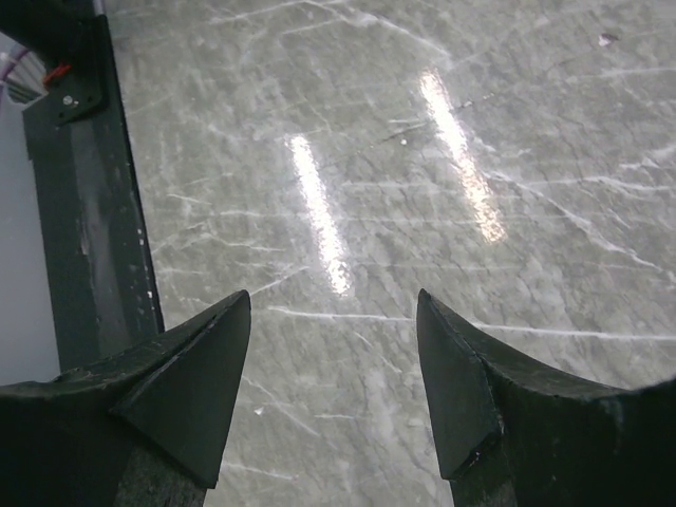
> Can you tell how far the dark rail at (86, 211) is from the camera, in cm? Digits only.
41.7
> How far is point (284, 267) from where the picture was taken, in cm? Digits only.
34.5
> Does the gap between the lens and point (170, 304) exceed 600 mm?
No
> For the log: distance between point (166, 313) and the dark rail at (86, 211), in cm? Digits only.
14.6
